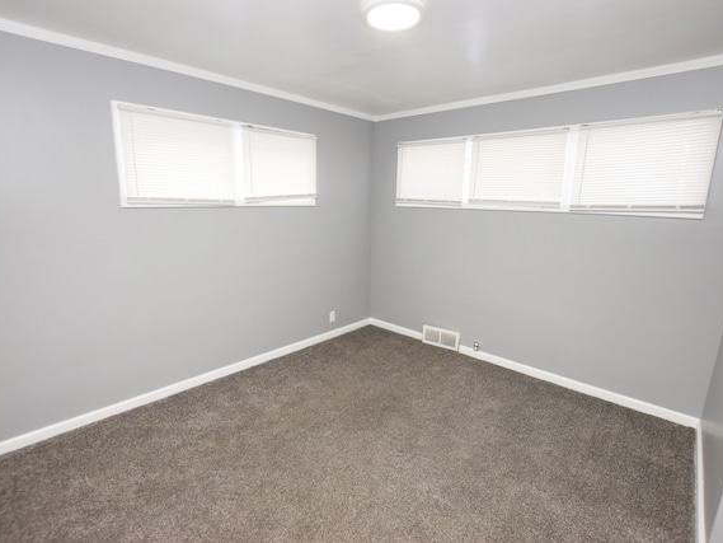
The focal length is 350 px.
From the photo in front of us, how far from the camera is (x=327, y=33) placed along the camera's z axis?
6.41 feet

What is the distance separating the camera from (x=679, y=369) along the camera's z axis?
2618mm

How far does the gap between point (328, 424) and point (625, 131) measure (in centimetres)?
304

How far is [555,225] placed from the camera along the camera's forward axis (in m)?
3.01

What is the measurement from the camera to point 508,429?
100 inches

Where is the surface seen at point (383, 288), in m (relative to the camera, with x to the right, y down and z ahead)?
(0.25, 0.20, 4.31)

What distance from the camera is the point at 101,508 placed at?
1767mm

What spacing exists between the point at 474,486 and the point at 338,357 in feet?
5.94

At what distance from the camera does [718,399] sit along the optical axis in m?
2.07

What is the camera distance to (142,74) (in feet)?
7.65

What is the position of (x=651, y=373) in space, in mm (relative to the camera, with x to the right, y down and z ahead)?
(2176, 766, 2728)

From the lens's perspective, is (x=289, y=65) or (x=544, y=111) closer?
(x=289, y=65)

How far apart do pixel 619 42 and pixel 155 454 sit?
3.67m

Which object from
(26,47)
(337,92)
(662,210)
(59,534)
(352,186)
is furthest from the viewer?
(352,186)

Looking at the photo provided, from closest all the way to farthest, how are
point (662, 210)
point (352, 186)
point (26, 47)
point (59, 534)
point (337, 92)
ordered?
point (59, 534) < point (26, 47) < point (662, 210) < point (337, 92) < point (352, 186)

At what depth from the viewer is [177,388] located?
282cm

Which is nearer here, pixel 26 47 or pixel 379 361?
pixel 26 47

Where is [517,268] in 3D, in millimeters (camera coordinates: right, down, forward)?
(1419, -24, 3266)

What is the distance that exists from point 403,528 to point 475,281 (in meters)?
2.33

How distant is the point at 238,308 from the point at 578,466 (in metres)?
2.75

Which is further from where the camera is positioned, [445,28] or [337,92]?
[337,92]

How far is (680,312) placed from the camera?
256 centimetres

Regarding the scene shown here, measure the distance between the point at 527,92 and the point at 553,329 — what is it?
6.68 ft
